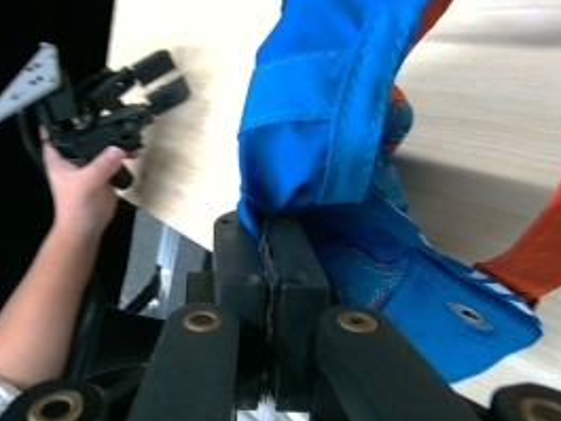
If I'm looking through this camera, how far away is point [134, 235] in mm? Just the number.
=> 1377
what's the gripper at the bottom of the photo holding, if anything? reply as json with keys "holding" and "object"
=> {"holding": true, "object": "blue fabric item"}
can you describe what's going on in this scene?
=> a dark gripper is in the foreground over a light wood-look table, with blue and orange fabric in front of it. on the left, a person's hand is holding another black gripper device near the table's edge.
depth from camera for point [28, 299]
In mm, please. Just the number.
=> 441
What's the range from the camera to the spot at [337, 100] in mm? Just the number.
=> 93
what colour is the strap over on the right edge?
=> the strap on the right edge is orange-red.
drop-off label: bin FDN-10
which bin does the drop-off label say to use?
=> bin FDN-10
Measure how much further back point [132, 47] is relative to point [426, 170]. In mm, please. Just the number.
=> 250
